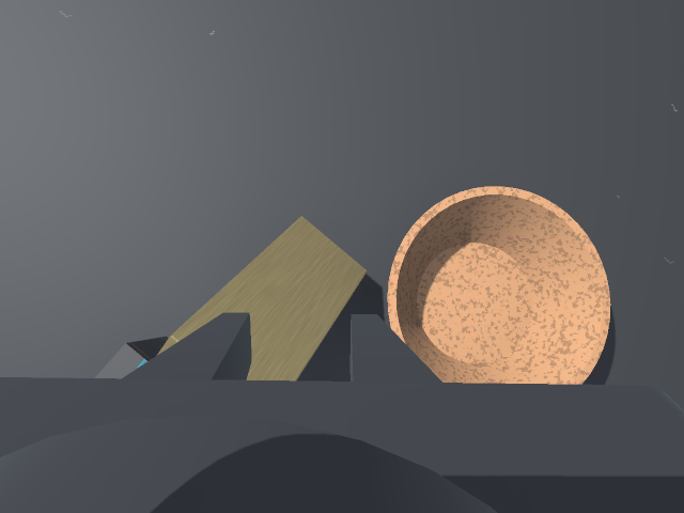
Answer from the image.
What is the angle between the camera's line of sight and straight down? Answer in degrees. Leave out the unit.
10

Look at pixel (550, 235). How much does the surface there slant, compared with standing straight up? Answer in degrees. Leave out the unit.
29

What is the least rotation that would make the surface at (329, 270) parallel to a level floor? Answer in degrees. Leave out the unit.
49

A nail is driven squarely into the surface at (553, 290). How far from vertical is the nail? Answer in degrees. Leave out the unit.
61

